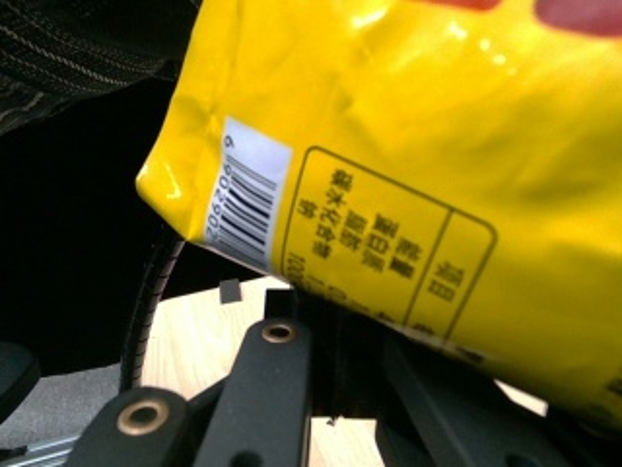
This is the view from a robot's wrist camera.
Operator: please estimate depth for point (47, 421)
A rough figure will do.
Robot: 114 centimetres.
Operator: Q: distance between point (496, 51) and point (469, 251)? A rough figure will do.
Robot: It comes to 3 centimetres.
Operator: Tell me the distance between point (286, 244) and point (47, 421). A rough figure will do.
Robot: Around 140 centimetres.
Operator: How far is point (389, 71) from me, looking through this camera? A rough figure will do.
Robot: 7 centimetres.
Operator: How far back from the lens is point (552, 156)? A rough figure will do.
Robot: Depth: 6 centimetres.
Operator: How far away does point (286, 244) sit from the point where this was shot? A rough figure will do.
Robot: Its depth is about 8 centimetres.
Operator: What is the direct line distance between point (389, 71) and point (255, 316)? A rough figure will do.
Robot: roughly 34 centimetres
